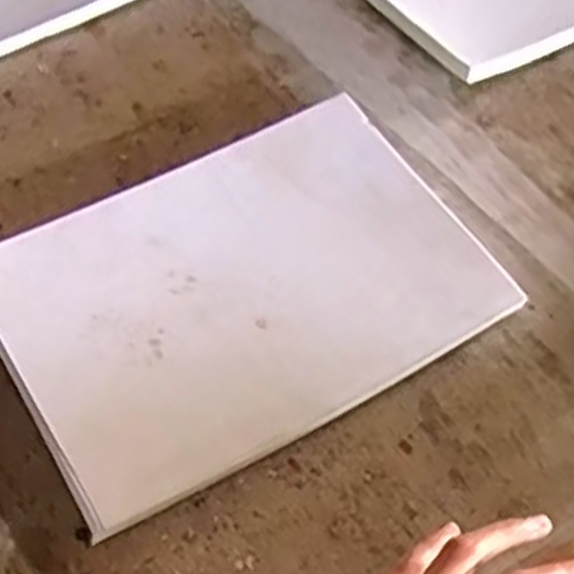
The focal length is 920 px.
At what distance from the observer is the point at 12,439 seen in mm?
484

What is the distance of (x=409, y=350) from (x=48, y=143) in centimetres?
28.1

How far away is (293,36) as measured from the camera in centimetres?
68.6

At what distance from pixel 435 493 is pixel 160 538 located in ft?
0.476

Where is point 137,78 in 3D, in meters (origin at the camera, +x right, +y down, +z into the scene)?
(-0.105, -0.144, 0.656)

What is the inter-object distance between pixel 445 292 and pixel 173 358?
0.518 ft

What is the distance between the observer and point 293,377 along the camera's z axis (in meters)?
0.496

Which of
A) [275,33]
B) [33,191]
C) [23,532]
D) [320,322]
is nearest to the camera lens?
[23,532]

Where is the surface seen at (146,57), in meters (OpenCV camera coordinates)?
(-0.101, -0.161, 0.670)

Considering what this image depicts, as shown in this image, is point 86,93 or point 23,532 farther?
point 86,93

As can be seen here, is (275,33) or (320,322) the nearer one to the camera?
(320,322)

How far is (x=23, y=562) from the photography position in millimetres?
447

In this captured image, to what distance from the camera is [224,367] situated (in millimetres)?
500

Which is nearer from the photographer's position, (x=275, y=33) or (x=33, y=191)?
(x=33, y=191)

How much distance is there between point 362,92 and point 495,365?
0.759ft

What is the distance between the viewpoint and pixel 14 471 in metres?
0.474

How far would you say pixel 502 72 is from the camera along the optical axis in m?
0.653

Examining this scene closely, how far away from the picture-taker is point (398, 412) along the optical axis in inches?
19.83

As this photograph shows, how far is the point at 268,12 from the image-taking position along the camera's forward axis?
0.702 m

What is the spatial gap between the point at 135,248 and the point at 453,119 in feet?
0.788

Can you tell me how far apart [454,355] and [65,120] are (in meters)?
0.306

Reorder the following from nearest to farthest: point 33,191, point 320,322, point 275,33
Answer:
point 320,322 → point 33,191 → point 275,33

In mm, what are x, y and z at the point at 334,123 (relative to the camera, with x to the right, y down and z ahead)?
(30, -103, 603)
